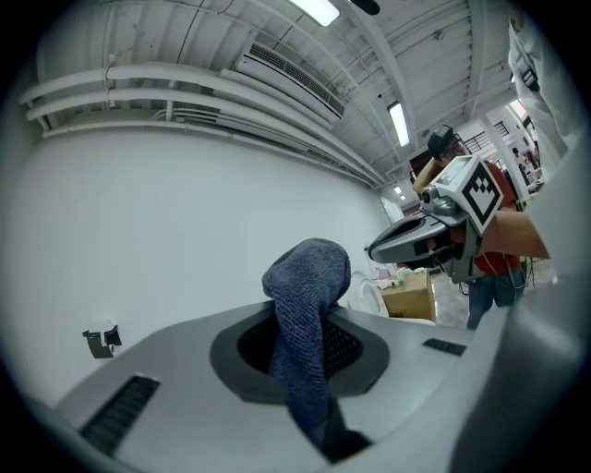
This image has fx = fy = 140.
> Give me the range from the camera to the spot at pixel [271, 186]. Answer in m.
~1.30 meters
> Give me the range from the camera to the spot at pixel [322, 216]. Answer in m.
~1.66 meters
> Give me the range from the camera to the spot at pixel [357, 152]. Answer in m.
~2.57 meters
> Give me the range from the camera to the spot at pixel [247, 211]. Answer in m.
~1.04 meters
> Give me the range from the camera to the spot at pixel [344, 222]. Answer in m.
~1.98 meters
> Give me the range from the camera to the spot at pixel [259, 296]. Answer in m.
~0.87 meters
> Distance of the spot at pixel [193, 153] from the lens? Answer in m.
~0.88 meters
